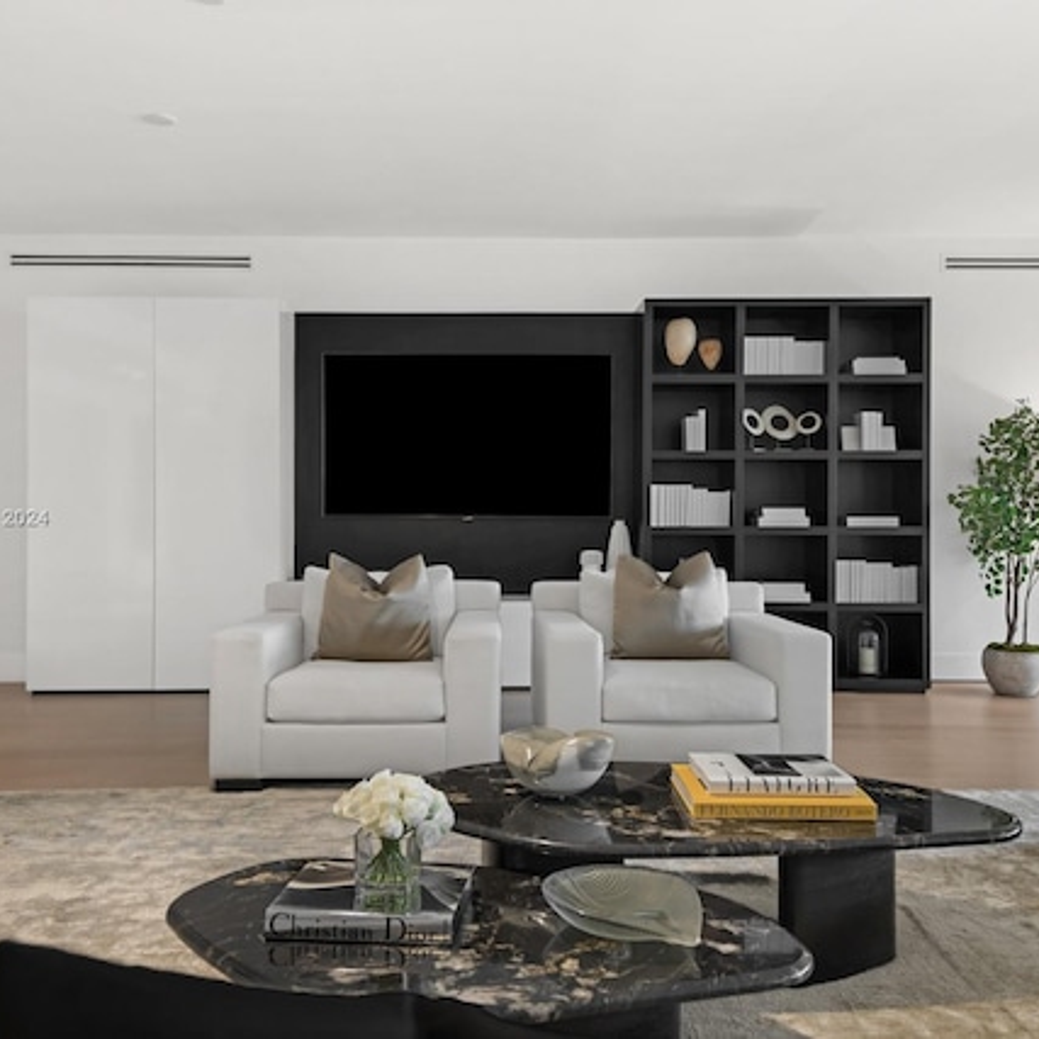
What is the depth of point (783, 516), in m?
6.574
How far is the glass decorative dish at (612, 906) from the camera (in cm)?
194.2
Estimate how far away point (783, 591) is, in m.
6.461
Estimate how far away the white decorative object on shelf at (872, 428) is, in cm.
653.9
